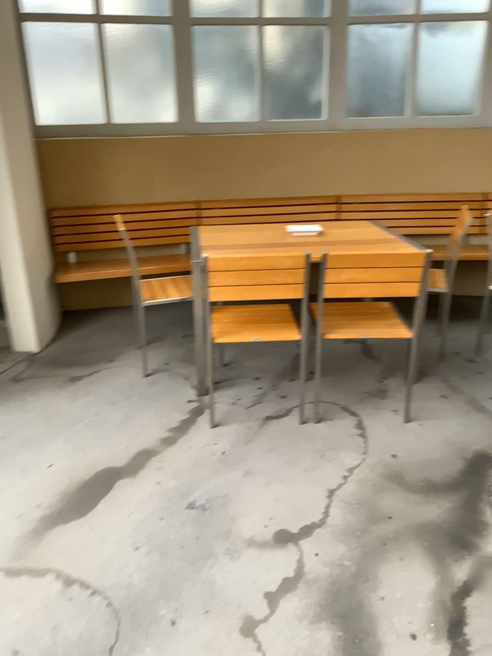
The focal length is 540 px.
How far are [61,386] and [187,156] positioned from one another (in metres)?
1.98

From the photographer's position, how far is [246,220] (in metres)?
4.04

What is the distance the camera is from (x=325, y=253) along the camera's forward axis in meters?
2.29

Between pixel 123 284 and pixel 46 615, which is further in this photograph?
pixel 123 284

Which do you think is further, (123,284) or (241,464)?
(123,284)

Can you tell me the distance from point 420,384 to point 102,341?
203 centimetres

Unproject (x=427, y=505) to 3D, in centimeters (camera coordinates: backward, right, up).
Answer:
(-205, 69, -69)

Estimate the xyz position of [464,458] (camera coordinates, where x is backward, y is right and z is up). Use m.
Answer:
(-2.32, 0.93, -0.59)

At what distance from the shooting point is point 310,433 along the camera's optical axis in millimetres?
2535

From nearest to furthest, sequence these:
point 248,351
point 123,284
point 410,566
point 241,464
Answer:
1. point 410,566
2. point 241,464
3. point 248,351
4. point 123,284

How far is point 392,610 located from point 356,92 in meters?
3.66

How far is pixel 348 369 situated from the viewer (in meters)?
3.18

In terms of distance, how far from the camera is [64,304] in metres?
4.05

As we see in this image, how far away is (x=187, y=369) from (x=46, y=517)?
1338 millimetres

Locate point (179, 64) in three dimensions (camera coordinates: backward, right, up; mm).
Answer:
(-3930, -473, 1855)

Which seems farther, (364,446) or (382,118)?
(382,118)

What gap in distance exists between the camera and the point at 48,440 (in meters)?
2.50

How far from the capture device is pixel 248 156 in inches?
163

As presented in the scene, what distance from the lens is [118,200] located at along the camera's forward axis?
3.99 m

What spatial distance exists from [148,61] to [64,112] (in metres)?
0.71

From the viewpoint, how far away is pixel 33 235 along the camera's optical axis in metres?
3.44

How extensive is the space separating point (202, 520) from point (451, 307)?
2.71m

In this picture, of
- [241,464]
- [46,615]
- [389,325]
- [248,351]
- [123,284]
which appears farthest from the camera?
[123,284]
